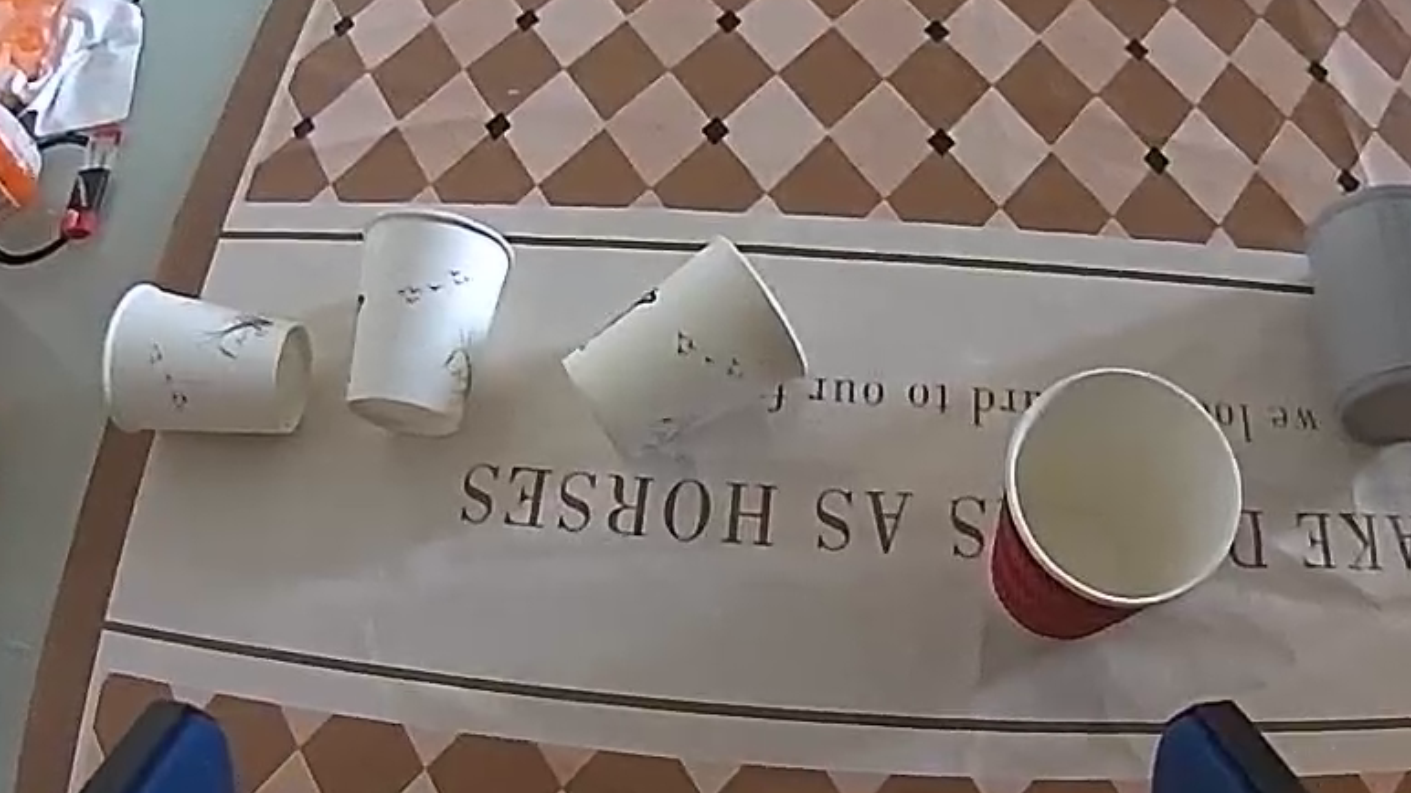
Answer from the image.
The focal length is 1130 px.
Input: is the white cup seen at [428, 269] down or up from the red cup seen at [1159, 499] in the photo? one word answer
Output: up
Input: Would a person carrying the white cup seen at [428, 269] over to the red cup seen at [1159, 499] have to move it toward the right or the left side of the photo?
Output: right
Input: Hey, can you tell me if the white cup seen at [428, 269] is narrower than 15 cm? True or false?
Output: True
